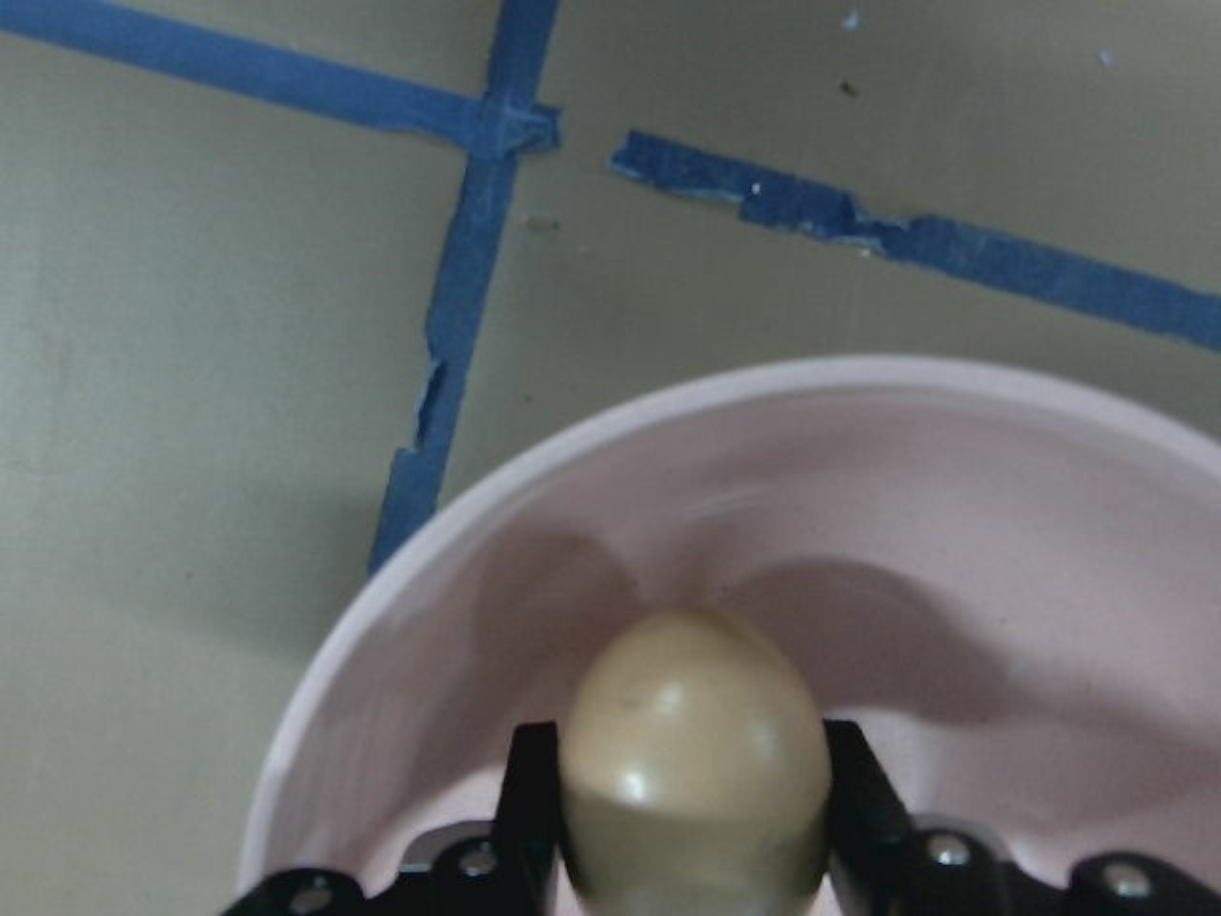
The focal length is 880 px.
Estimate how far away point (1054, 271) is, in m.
0.160
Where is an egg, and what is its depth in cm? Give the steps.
Pixel: (693, 749)
Edge pixels: (561, 762), (828, 762)
Apparent size = 828 - 561 = 267 px
Actual size: about 3.9 cm
Distance = focal length * actual size / apparent size = 880 * 3.9 / 267 = 12.9 cm
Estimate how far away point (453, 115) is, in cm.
16.0
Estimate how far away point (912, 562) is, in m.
0.155
